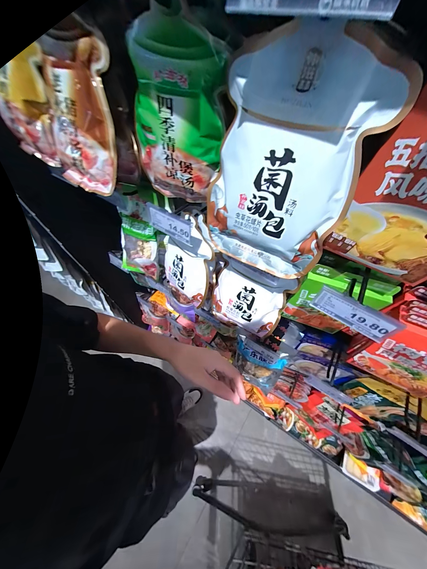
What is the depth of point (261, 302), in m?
0.416
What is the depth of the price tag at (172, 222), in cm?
36.6
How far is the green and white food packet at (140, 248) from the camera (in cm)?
53.8
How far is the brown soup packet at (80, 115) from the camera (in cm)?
30.2
